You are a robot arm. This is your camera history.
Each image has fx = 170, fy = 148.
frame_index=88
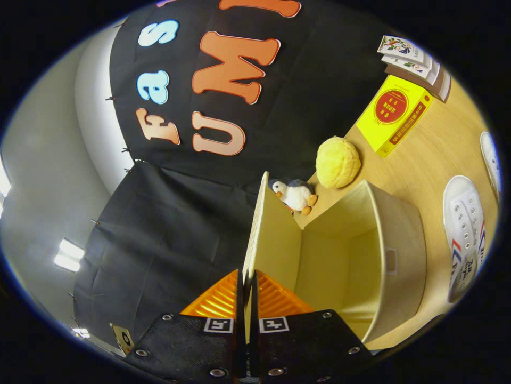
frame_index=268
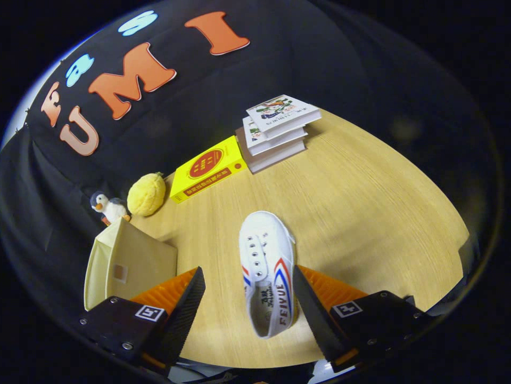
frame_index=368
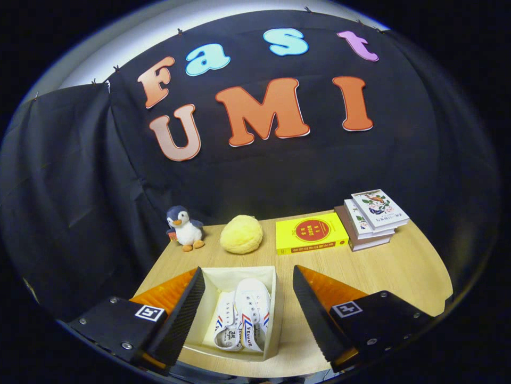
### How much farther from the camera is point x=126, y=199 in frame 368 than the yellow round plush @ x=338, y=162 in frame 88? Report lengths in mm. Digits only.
384

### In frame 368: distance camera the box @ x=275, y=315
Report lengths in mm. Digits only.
250

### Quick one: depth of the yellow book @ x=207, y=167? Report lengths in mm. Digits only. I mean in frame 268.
492

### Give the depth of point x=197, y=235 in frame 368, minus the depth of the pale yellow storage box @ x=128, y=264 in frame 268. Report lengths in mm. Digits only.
483

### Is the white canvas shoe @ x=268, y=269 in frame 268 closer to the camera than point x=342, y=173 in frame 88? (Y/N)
Y

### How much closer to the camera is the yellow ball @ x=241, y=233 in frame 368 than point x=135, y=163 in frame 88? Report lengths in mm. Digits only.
544

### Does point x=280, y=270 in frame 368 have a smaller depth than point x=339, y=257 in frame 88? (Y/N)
N

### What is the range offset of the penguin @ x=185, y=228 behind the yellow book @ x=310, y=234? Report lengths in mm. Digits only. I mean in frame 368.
99

